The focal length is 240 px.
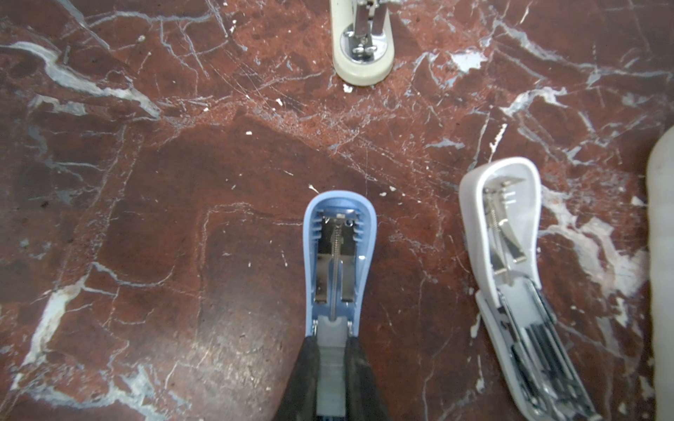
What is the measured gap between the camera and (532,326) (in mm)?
104

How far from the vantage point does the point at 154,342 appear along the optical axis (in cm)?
11.8

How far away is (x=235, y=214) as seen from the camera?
0.130 metres

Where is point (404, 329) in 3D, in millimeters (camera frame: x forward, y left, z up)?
(118, -38, -55)

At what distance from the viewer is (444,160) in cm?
13.6

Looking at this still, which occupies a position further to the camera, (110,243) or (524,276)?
(110,243)

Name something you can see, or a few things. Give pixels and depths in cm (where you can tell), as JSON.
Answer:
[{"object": "small blue stapler", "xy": [339, 255]}, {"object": "white stapler", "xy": [511, 273], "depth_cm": 10.4}]

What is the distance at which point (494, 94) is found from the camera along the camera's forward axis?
0.472 feet

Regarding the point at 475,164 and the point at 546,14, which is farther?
the point at 546,14

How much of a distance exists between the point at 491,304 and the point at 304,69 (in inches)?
6.20

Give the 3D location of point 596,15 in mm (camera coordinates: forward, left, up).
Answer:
(155, -175, 120)

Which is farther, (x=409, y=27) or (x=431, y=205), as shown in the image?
(x=409, y=27)

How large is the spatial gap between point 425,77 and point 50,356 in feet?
0.812

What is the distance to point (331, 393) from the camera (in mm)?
80

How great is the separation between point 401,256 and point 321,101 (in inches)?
3.81

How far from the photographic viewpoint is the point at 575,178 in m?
0.133

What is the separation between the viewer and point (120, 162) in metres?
0.137

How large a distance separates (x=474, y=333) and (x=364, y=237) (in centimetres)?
7.8
